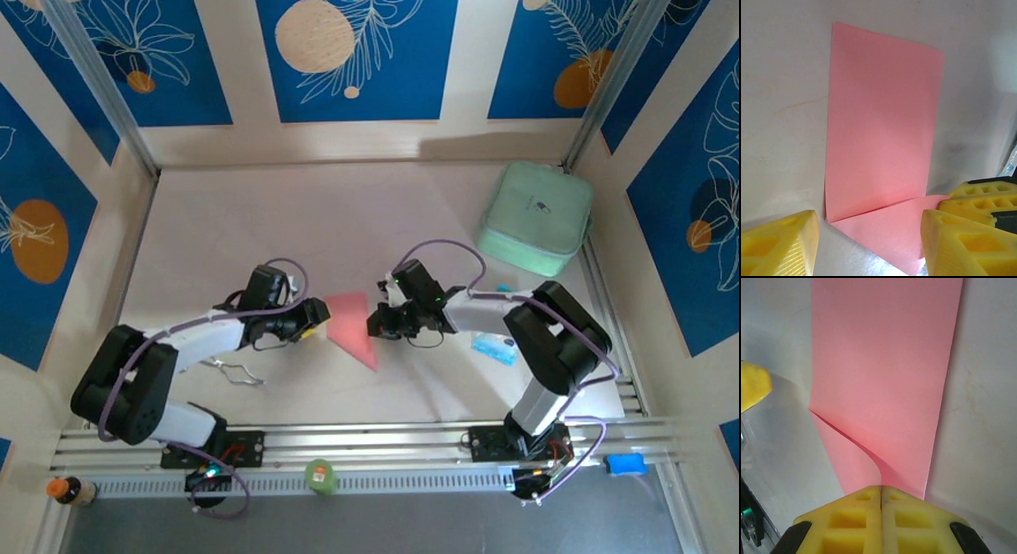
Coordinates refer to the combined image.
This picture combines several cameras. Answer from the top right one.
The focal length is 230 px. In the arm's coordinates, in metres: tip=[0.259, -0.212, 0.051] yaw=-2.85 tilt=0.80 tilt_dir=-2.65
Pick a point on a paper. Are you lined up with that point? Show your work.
Paper: at (882, 120)
Spot straight below the gripper: (820, 190)
Offset right in the picture ~ 0.046 m
Offset up in the picture ~ 0.029 m
Picture right, in the arm's axes = (cos(yaw), sin(yaw)) = (cos(-2.85), sin(-2.85)) = (-0.958, -0.287)
Picture up, in the arm's axes = (-sin(yaw), cos(yaw)) = (0.287, -0.958)
Move = offset right * picture right + offset up * picture up = 0.046 * (-0.958, -0.287) + 0.029 * (0.287, -0.958) = (-0.036, -0.041) m
New position = tip + move = (0.259, -0.212) + (-0.036, -0.041) = (0.223, -0.253) m
Distance to move = sqrt((-0.036)**2 + (-0.041)**2) = 0.055 m
Lined up (within 0.02 m)? 0.055 >= 0.02, so no
